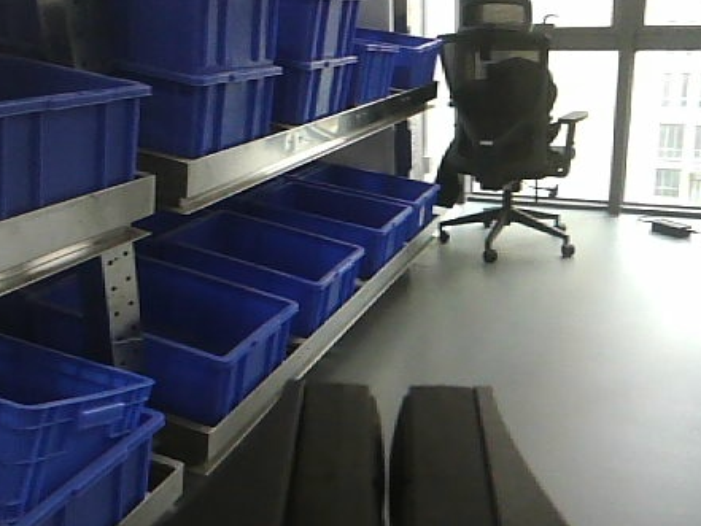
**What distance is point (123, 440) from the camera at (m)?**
Roughly 1.359 metres.

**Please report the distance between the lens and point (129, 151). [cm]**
Roughly 136.5 centimetres.

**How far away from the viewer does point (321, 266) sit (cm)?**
Roughly 228.7 centimetres.

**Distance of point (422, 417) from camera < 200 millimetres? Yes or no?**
Yes.

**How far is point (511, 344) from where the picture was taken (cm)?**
Roughly 243.3 centimetres.

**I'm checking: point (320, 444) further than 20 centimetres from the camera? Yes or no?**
No.

